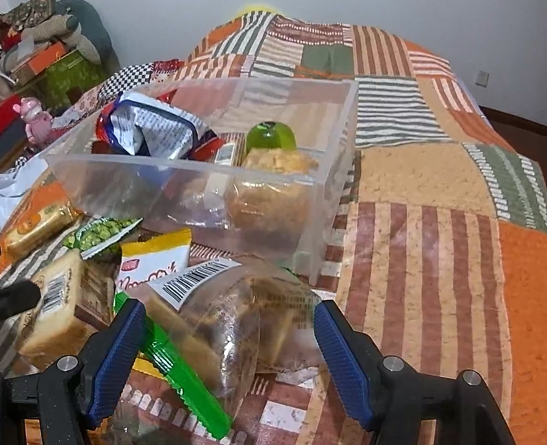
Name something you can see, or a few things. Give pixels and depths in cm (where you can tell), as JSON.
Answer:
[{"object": "green seal", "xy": [186, 379], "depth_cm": 9.0}, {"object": "green pea bag", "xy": [102, 233], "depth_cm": 18.1}, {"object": "white-and-yellow bag", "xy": [154, 270]}, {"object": "pink toy", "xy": [34, 112], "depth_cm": 74.4}, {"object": "clear plastic bin", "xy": [336, 146]}, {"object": "quilt", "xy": [450, 250], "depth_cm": 17.3}]

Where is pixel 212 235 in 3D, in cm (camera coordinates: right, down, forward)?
(-4.0, 0.8, 18.8)

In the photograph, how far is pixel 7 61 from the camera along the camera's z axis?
38.23 inches

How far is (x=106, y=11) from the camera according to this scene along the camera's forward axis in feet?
3.79

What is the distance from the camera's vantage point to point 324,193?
129 mm

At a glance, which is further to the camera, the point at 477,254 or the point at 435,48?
the point at 435,48

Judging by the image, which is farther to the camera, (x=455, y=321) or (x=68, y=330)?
(x=455, y=321)

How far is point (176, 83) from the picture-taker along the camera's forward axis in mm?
275

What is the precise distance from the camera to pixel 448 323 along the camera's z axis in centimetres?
14.3

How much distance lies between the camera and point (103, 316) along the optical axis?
0.13 metres

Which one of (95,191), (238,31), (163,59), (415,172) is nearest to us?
(95,191)

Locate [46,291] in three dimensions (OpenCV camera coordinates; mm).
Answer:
(-134, 41, 133)

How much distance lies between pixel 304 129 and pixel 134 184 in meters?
0.18

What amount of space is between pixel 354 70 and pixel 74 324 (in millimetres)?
586

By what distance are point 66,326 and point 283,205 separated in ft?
0.41

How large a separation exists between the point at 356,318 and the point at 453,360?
0.07m

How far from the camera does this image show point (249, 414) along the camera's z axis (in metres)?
0.12

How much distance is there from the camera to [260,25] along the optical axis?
56.4cm
